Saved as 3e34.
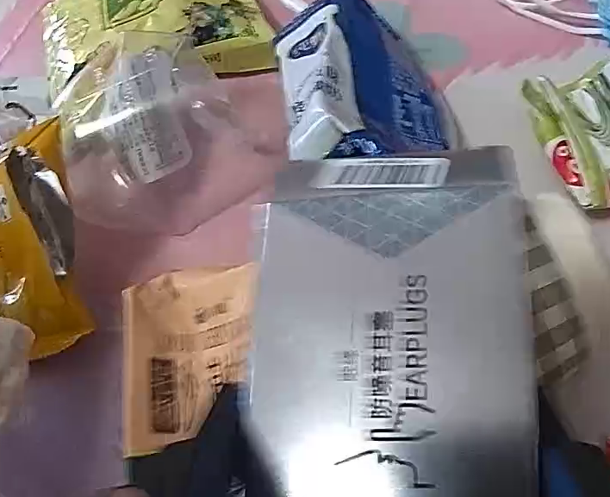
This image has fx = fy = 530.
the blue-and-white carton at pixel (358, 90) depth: 6.0 inches
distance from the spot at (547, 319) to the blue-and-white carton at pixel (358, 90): 3.4 inches
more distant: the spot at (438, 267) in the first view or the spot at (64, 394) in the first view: the spot at (64, 394) in the first view
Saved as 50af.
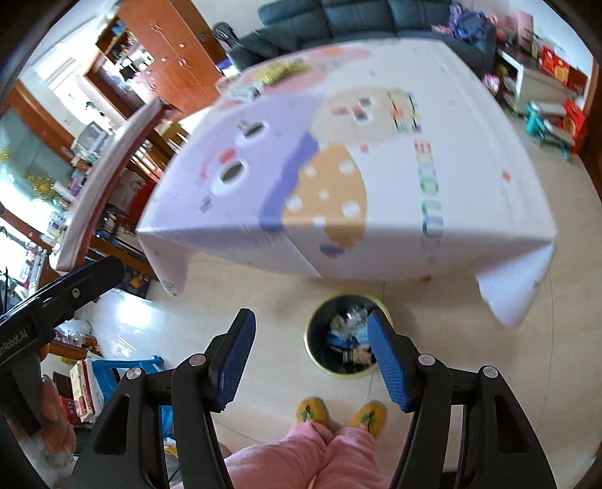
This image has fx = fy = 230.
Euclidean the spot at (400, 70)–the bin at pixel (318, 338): 27.8 inches
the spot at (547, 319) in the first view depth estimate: 4.4 inches
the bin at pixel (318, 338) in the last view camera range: 25.8 inches
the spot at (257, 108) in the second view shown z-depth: 15.0 inches
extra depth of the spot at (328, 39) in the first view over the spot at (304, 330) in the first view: 2.0 inches
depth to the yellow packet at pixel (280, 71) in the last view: 15.6 inches
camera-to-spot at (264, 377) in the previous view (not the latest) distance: 4.2 inches
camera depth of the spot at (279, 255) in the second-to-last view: 4.7 inches
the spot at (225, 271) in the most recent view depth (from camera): 42.7 inches
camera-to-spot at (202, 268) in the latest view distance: 45.1 inches
